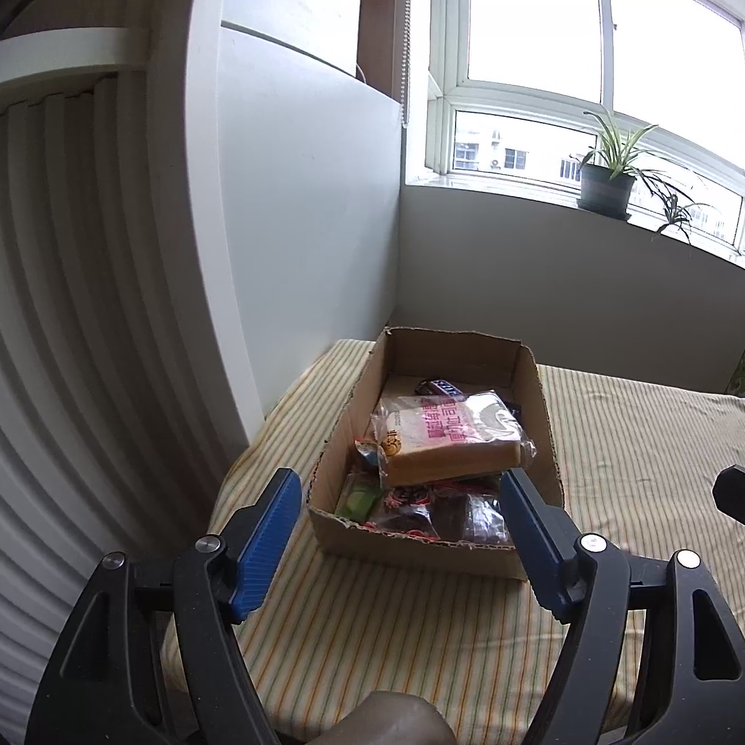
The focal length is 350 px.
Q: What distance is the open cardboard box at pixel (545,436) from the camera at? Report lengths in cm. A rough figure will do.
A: about 27 centimeters
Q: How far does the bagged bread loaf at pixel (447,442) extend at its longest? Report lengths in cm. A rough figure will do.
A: about 11 centimeters
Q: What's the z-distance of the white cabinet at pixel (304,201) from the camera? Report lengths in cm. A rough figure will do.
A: about 34 centimeters
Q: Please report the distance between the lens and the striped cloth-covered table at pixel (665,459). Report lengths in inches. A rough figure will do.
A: about 13 inches
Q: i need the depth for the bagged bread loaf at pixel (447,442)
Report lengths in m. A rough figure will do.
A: about 0.25 meters
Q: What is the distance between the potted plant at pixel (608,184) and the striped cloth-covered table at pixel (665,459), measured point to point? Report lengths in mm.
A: about 644 millimeters
